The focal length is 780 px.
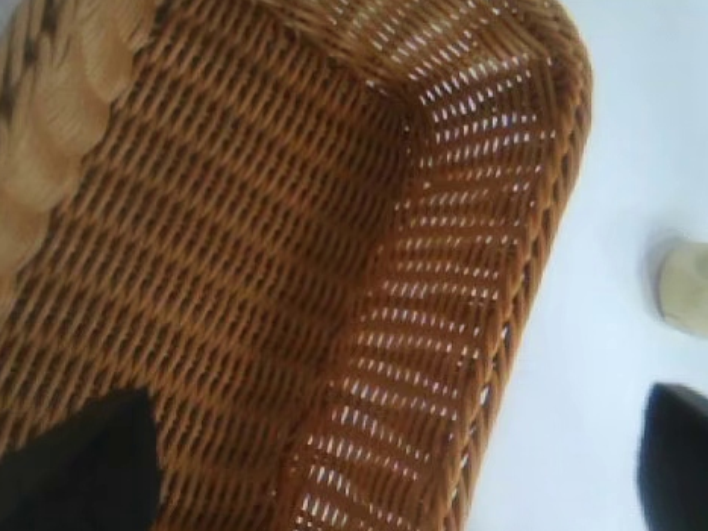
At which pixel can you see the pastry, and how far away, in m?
(702, 289), 0.468 m

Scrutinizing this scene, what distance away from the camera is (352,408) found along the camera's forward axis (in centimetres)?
31.5

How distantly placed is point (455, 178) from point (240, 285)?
103 mm

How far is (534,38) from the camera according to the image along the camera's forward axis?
307mm

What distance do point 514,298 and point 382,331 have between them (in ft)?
0.21

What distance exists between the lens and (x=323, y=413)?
321 mm

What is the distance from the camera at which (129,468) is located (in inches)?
4.48

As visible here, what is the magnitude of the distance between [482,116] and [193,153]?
121 millimetres

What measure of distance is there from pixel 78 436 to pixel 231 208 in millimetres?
214

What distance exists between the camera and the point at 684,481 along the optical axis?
0.345ft

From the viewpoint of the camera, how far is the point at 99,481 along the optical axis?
0.10 metres

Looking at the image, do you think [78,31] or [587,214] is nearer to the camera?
[78,31]

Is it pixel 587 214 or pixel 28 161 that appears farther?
pixel 587 214

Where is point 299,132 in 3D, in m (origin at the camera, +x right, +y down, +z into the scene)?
(-0.022, -0.055, 0.329)

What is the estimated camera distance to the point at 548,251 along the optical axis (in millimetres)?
292

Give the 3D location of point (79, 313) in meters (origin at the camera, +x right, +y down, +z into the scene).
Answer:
(-0.095, 0.017, 0.280)

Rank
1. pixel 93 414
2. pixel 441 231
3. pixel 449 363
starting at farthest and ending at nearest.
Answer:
pixel 441 231 → pixel 449 363 → pixel 93 414

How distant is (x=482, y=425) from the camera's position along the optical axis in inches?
10.68
